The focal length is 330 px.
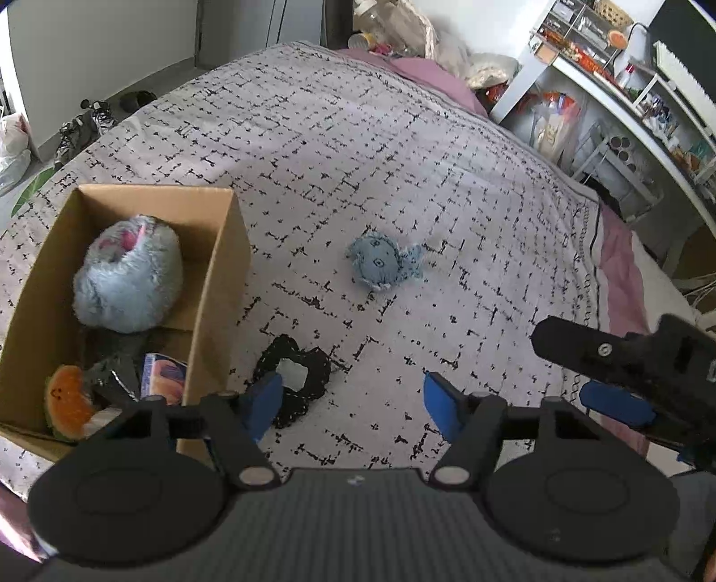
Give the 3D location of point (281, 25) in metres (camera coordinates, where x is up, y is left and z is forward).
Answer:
(1.097, 0.294, 0.979)

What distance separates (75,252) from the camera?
20.3 centimetres

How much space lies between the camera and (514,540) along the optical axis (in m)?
0.040

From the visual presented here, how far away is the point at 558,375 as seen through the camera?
317 mm

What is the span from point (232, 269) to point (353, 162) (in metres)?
0.244

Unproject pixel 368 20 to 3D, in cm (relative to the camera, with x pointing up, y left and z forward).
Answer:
(71.9, -3.6, 63.7)

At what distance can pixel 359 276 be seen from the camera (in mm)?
296

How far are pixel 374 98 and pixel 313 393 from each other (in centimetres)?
49.2

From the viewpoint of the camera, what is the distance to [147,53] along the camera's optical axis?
0.934m

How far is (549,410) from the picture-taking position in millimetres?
80

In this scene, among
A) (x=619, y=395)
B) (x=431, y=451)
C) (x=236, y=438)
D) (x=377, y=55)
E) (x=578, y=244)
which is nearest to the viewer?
(x=236, y=438)

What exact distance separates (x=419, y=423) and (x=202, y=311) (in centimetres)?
18.7

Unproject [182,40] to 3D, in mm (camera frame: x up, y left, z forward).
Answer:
(1215, 810, 1050)

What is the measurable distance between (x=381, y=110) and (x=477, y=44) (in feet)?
2.255

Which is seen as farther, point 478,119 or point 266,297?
point 478,119

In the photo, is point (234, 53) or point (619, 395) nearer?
point (619, 395)

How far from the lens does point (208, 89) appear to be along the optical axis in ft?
1.344

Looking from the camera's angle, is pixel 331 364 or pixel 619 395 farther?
pixel 331 364

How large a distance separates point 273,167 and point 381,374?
0.257 m

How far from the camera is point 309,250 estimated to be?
312 millimetres

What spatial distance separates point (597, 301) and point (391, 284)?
1.129 feet

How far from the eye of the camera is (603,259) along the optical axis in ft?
1.548

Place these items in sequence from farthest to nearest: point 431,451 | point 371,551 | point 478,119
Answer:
point 478,119 → point 431,451 → point 371,551
